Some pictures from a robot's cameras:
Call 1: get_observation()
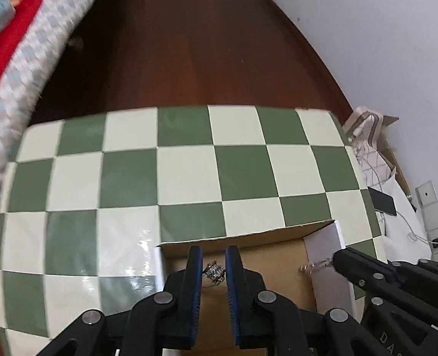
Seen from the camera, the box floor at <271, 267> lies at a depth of 25.3 cm.
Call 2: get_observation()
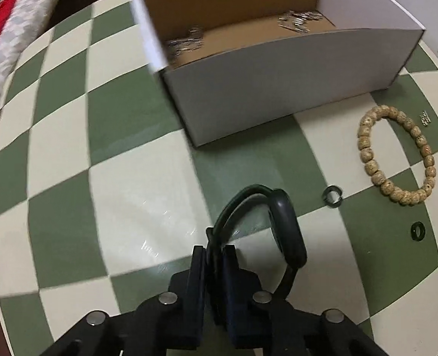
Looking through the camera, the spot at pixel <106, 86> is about 17.8 cm away.
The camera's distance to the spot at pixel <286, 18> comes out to 18.2 cm.
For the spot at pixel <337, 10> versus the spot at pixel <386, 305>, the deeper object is the spot at pixel <337, 10>.
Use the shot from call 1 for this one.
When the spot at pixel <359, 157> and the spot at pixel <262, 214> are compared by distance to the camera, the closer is the spot at pixel <262, 214>.
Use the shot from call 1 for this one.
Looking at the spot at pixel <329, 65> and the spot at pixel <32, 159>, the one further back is the spot at pixel <329, 65>.
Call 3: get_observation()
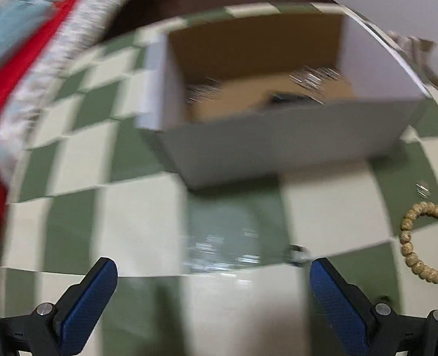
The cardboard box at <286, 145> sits 13.8 cm from the camera.
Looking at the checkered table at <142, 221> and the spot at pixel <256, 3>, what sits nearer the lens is the checkered table at <142, 221>.
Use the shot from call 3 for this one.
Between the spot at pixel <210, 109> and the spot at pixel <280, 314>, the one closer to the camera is the spot at pixel <280, 314>.
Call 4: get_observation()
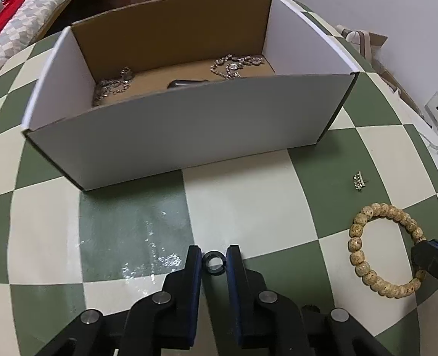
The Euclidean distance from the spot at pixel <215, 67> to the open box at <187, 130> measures 11.3 cm.
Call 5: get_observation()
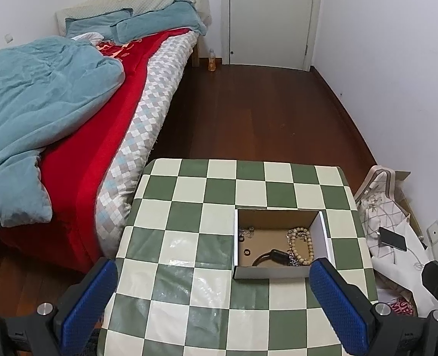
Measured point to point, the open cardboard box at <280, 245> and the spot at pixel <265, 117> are 125.6 cm apart.
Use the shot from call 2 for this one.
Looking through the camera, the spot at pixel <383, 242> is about 11.9 cm away.
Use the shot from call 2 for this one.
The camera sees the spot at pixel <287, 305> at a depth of 7.1 cm.
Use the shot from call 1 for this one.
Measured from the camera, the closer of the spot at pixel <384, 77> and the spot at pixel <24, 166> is the spot at pixel <24, 166>.
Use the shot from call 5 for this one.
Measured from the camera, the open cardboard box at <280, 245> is 47.1 cm away.
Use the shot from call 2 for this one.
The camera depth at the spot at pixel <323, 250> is 12.2 cm.
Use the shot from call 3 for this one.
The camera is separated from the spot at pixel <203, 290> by 13.9 cm.
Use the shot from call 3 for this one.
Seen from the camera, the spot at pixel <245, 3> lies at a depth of 126.6 cm.
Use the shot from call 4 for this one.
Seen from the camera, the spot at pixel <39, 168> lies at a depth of 15.2 cm.
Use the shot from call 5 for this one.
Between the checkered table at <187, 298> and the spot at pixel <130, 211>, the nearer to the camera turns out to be the checkered table at <187, 298>.
